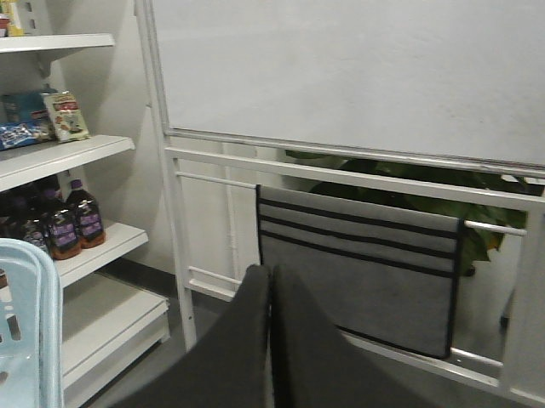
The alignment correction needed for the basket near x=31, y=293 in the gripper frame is 20 cm to the left and 13 cm down.
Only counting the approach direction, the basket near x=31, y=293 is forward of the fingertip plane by 20 cm.
